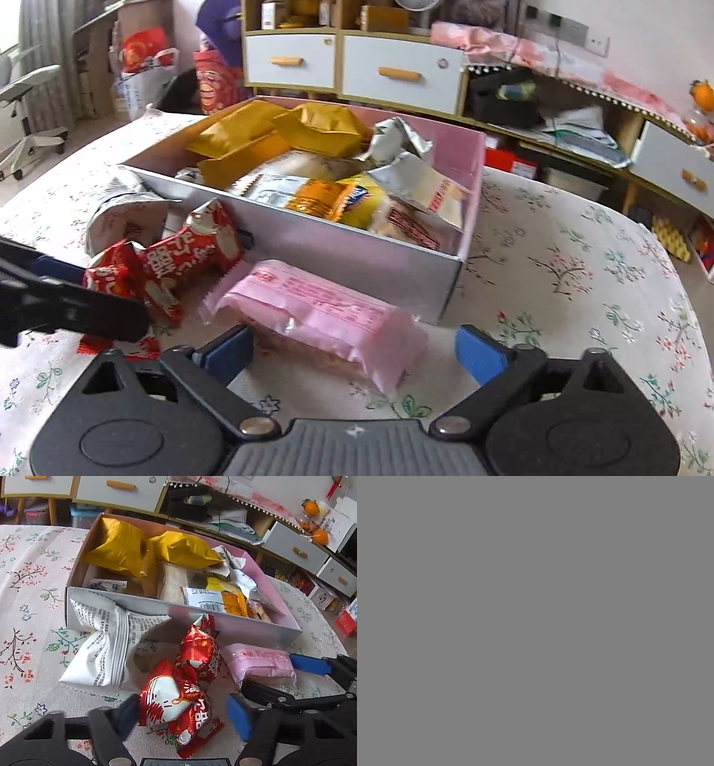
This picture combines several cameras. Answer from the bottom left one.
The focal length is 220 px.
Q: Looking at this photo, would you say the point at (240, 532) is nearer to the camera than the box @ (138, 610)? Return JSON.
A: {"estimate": false}
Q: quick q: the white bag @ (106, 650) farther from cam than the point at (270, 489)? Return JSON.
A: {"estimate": false}
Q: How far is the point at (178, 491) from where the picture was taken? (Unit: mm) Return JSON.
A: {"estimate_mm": 839}
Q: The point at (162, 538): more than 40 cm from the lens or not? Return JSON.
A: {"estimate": false}
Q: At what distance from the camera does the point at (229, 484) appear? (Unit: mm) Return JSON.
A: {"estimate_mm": 865}
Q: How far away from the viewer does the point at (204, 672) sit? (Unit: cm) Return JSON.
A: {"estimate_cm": 15.5}
